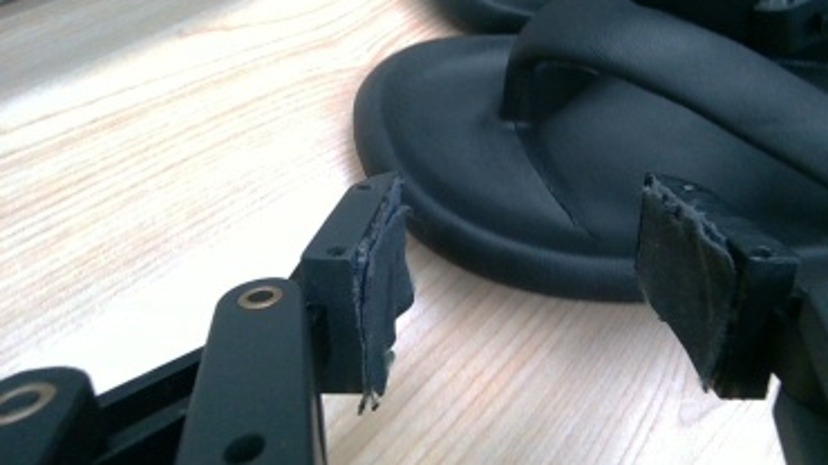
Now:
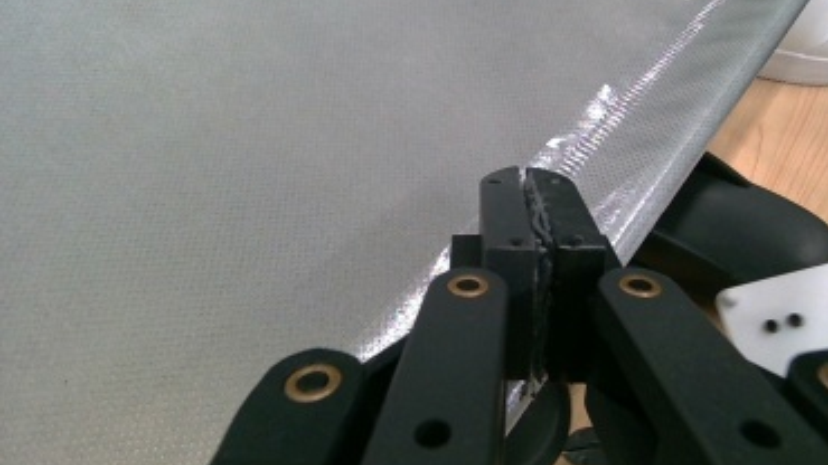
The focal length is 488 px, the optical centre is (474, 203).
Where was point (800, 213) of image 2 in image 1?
out of view
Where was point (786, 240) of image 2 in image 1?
out of view
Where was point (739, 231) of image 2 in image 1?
out of view
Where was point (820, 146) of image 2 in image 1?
out of view
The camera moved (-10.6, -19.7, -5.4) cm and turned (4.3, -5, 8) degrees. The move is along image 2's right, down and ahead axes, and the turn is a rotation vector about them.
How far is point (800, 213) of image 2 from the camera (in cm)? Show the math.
Same point in image 1: out of view, so can't triangulate
Depth by eye ≈ 31.3 cm
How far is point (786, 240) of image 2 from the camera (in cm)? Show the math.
Same point in image 1: out of view, so can't triangulate
Depth by eye ≈ 30.1 cm
